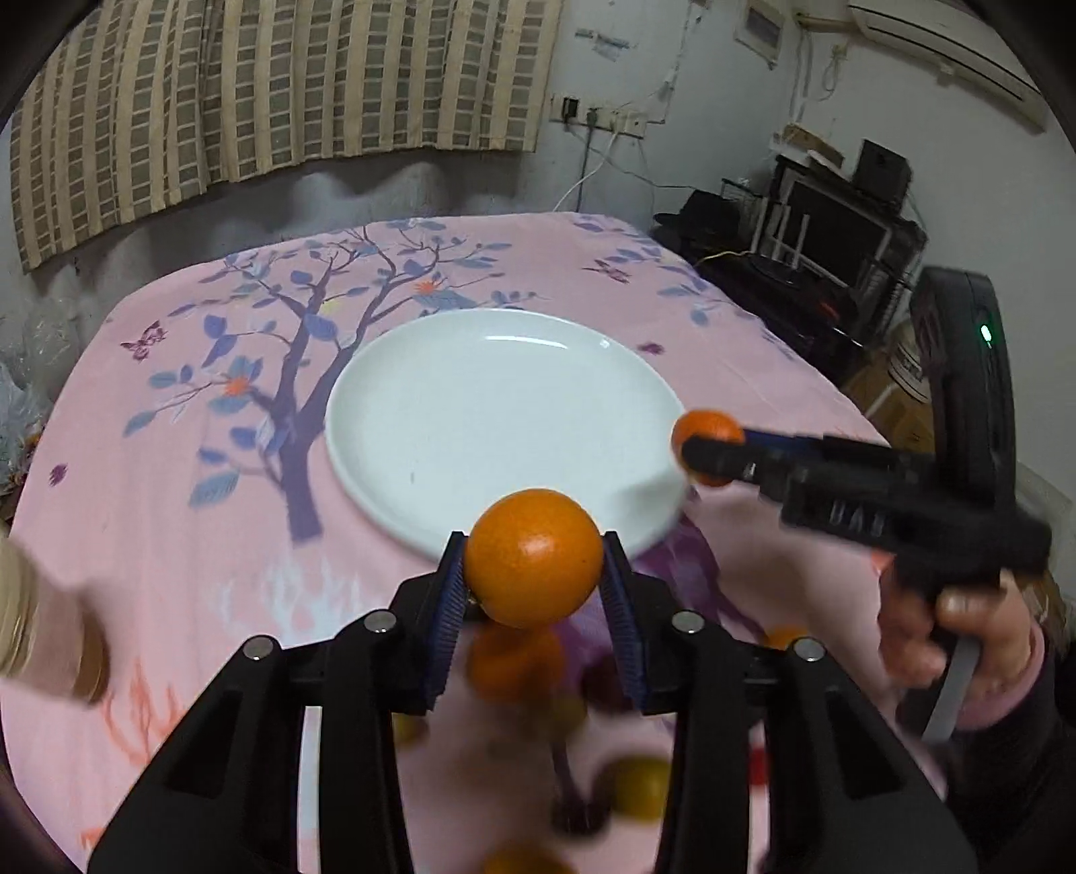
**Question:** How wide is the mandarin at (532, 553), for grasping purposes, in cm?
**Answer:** It's about 3.9 cm across.

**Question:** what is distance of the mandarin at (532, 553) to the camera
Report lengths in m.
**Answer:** It's about 0.106 m away.

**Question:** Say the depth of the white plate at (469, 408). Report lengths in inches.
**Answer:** Approximately 12.1 in.

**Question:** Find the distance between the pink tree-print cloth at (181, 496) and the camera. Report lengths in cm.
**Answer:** It's 21.3 cm away.

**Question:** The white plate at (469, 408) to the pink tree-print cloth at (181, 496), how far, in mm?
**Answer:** Around 232 mm, point to point.

